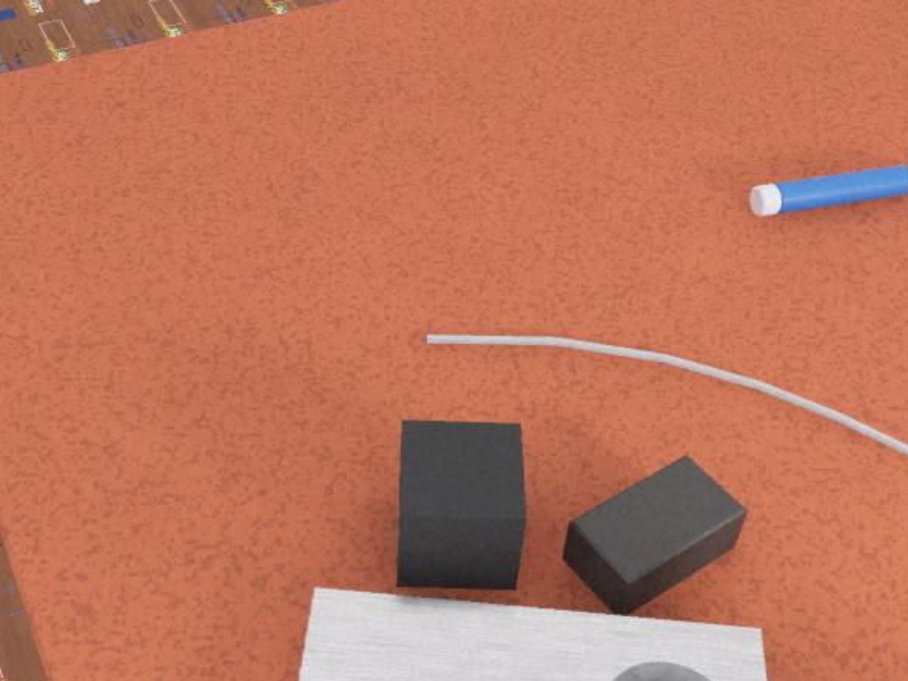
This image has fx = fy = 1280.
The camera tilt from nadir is 46°.
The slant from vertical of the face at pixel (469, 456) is 90°.
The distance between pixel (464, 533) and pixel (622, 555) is 5.8 centimetres.
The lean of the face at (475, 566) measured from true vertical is 0°.
